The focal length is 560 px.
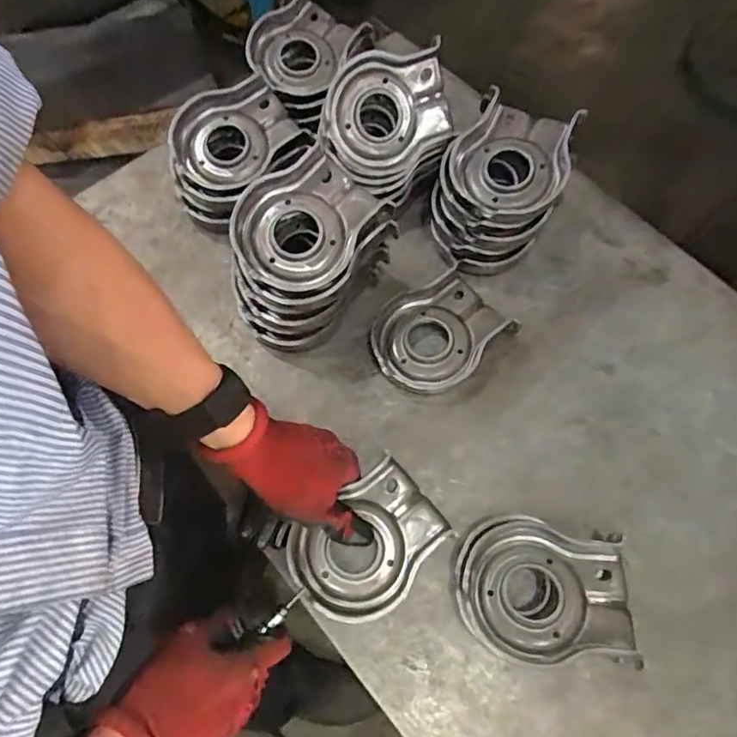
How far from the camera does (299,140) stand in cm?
55.5

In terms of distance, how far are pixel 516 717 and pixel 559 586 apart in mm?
101

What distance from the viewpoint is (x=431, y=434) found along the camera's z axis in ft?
1.677

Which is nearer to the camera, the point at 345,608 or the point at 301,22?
the point at 345,608

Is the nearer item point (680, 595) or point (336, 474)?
point (336, 474)

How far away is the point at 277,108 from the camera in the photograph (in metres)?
0.593

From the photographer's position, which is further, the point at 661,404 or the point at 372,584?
the point at 661,404

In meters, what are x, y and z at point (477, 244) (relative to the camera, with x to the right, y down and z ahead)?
(0.104, -0.118, 0.542)

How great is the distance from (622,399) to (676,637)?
0.201m

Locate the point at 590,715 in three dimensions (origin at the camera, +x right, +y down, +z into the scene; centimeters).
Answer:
(16.6, 26.0, 41.7)

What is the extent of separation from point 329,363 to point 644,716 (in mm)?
384

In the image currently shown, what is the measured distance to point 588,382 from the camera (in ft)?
1.741

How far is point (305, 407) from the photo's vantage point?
1.724ft

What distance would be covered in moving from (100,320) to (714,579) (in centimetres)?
49.8

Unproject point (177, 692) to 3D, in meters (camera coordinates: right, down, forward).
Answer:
(-0.128, 0.217, 0.369)

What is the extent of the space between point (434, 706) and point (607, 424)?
11.10 inches

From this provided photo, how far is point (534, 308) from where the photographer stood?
0.565 meters

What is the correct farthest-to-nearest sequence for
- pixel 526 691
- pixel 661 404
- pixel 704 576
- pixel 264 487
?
pixel 661 404, pixel 704 576, pixel 526 691, pixel 264 487

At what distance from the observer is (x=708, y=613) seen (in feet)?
1.489

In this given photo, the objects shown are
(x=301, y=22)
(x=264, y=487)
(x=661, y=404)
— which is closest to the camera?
(x=264, y=487)

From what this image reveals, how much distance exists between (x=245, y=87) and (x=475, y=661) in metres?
0.579

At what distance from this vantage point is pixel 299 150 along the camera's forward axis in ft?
1.793

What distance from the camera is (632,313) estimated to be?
55.9 centimetres
